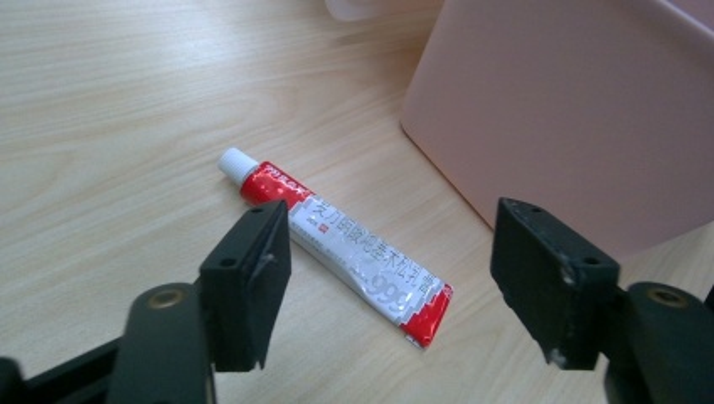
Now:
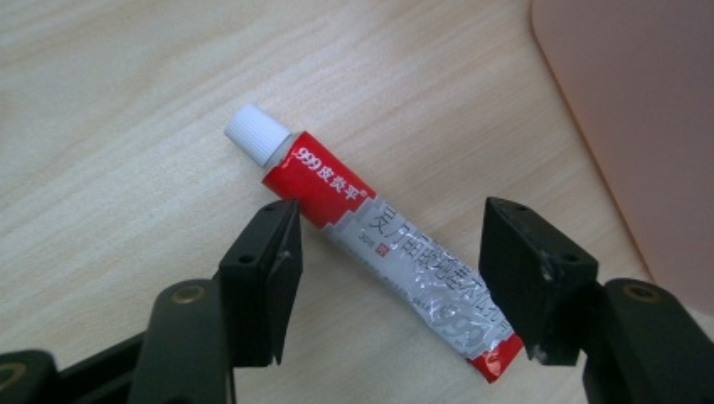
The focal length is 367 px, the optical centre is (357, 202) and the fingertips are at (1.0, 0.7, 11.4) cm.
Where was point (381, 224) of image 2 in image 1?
[321, 210]
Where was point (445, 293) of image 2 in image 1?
[373, 264]
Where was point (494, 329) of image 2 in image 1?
[415, 293]
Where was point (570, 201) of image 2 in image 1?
[454, 221]
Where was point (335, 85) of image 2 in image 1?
[288, 154]
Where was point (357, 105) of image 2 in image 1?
[303, 164]
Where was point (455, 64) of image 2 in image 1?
[362, 146]
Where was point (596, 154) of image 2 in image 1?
[464, 193]
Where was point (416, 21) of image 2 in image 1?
[335, 126]
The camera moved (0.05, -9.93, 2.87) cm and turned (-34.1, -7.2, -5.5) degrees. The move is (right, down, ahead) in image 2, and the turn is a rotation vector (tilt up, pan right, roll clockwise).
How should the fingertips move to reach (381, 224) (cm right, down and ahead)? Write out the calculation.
Same point in image 1: (321, 210)
Lens distortion: small
Corrected for the turn = (321, 210) rotated by (34.1, 7.2, 5.5) degrees = (378, -36)
Disparity in y = -36 − 224 = -260 px
Pixels from centre = -36 − 202 = -238 px
Depth = (focal length × move down − pixels from centre × move ahead) / disparity = (367 × (-9.93) − (-238) × 2.87) / (-260) = (-3644.31 − (-683.06)) / (-260) = -2961.25 / (-260) = 11.4 cm
Right of the camera = (x − centre x) × depth / focal length = (381 − 357) × 11.4 / 367 = 0.7 cm
Down from the camera = (y − centre y) × depth / focal length = (224 − 202) × 11.4 / 367 = 0.7 cm
From the fingertips = (right, down, depth) − fingertips = (0.7, 0.7, 11.4) − (1.0, 0.7, 11.4) = (-0.3, 0.0, 0.0) cm
Between the fingers? yes
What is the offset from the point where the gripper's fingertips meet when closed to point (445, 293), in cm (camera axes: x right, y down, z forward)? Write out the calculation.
Same point in image 1: (373, 264)
Lens distortion: small
Corrected for the turn = (373, 264) rotated by (34.1, 7.2, 5.5) degrees = (429, 38)
Disparity in y = 38 − 293 = -255 px
Pixels from centre = 38 − 202 = -164 px
Depth = (focal length × move down − pixels from centre × move ahead) / disparity = (367 × (-9.93) − (-164) × 2.87) / (-255) = (-3644.31 − (-470.68)) / (-255) = -3173.63 / (-255) = 12.4 cm
Right of the camera = (x − centre x) × depth / focal length = (445 − 357) × 12.4 / 367 = 3.0 cm
Down from the camera = (y − centre y) × depth / focal length = (293 − 202) × 12.4 / 367 = 3.1 cm
From the fingertips = (right, down, depth) − fingertips = (3.0, 3.1, 12.4) − (1.0, 0.7, 11.4) = (2.0, 2.4, 1.0) cm
Between the fingers? no
